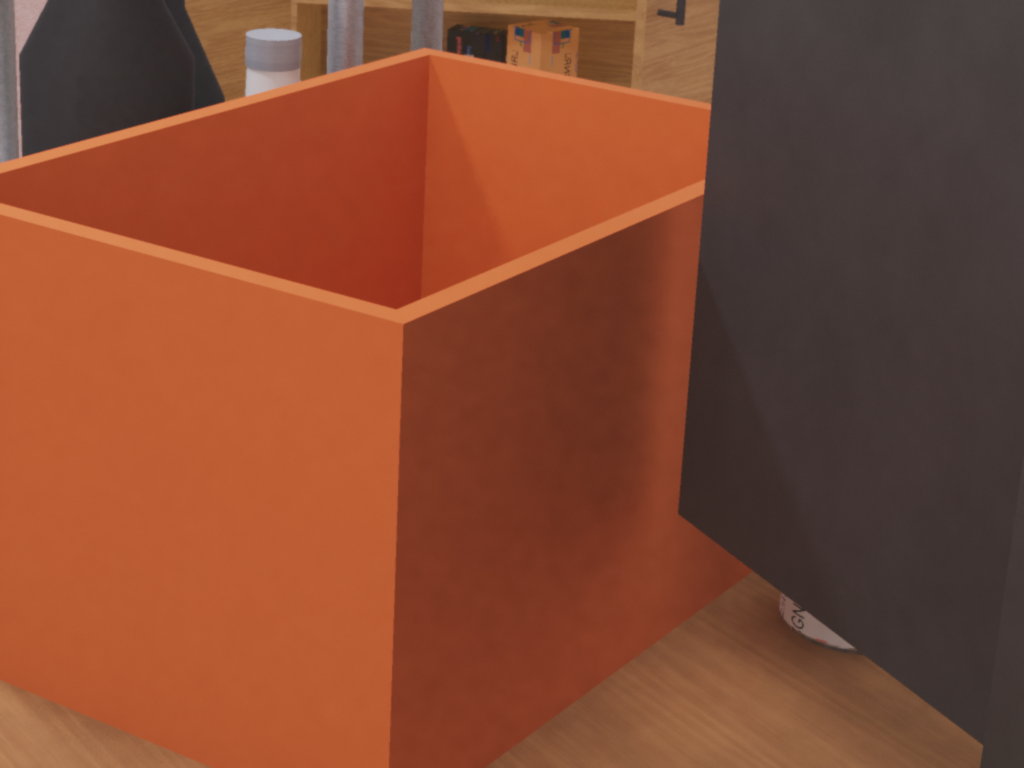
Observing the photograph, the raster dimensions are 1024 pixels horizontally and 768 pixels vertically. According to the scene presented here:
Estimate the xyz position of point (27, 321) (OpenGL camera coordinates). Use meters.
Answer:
(-0.202, 0.026, -0.939)

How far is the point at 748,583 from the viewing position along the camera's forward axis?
114.4 cm

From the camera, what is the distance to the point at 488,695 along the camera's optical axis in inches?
37.42

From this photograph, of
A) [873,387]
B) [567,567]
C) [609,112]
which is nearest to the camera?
[873,387]

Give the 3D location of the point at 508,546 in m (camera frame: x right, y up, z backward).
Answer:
(-0.001, -0.067, -0.935)

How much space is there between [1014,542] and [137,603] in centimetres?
37.8

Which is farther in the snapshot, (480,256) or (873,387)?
(480,256)

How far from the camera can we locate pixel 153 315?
0.898 m

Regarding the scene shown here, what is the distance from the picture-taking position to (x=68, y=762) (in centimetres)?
95.1

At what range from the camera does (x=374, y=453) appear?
0.854m

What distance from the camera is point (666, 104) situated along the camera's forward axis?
3.836 ft

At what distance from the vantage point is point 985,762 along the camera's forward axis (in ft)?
2.613

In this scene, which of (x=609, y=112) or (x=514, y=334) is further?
(x=609, y=112)

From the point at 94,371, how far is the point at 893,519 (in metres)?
0.328

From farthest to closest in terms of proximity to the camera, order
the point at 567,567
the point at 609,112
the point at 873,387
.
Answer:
the point at 609,112 > the point at 567,567 > the point at 873,387

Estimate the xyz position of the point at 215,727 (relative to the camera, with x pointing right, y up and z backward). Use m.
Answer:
(-0.124, -0.144, -0.945)

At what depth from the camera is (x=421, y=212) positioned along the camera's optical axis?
127.4 centimetres

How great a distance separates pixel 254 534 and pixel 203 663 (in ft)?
0.236

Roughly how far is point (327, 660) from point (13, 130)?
0.778m

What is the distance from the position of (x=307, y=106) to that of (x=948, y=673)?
48.1cm

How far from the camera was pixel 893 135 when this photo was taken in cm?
84.4

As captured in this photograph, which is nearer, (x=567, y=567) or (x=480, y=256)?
(x=567, y=567)

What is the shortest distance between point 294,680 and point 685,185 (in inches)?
15.35
